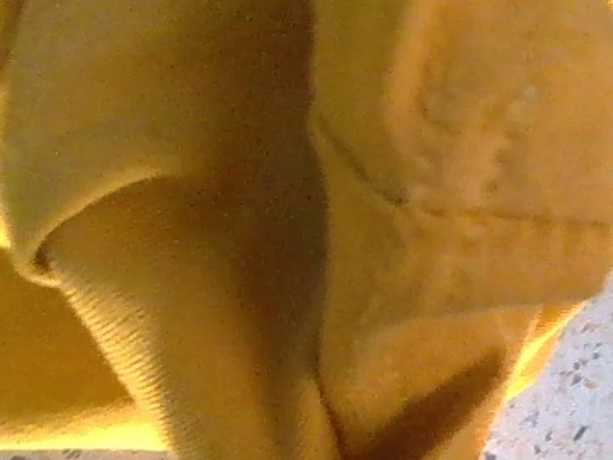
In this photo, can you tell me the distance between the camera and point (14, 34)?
9.4cm

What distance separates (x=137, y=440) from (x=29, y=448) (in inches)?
0.61

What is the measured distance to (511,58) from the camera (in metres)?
0.08

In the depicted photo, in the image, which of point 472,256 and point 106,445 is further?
point 106,445

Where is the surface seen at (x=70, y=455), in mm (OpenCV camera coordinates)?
(-37, 35, 104)

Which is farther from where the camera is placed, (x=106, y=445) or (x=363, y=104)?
(x=106, y=445)

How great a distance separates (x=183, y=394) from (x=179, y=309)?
0.42 inches

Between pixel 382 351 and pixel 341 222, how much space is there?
0.054ft

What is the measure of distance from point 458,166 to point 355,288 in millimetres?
19

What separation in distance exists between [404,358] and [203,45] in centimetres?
4.8

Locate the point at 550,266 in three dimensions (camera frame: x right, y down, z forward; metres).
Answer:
(0.032, 0.005, 0.085)

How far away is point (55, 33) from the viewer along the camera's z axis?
0.293 feet

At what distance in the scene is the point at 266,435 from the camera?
8.5 cm

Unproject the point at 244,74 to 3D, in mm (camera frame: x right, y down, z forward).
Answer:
(-8, -20, 92)

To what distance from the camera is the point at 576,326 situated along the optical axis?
0.17m

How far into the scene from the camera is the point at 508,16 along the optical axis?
0.08m

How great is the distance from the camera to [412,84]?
7.5 centimetres

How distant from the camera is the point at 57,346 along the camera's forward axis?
9.8 cm

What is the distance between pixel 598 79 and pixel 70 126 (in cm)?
6.8

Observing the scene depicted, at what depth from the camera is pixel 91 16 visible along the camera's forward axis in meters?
0.09
